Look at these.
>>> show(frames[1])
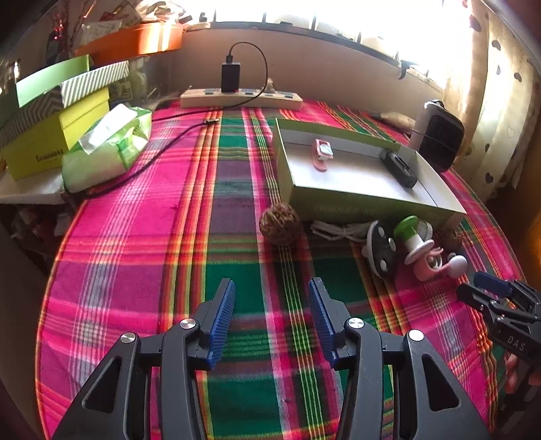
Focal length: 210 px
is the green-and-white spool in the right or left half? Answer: right
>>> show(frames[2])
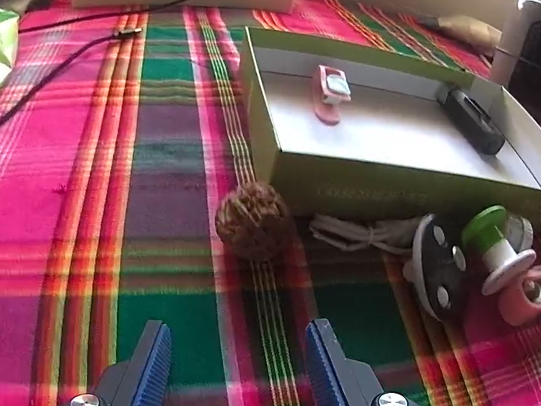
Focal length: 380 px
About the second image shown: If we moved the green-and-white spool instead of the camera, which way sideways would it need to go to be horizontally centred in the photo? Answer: left
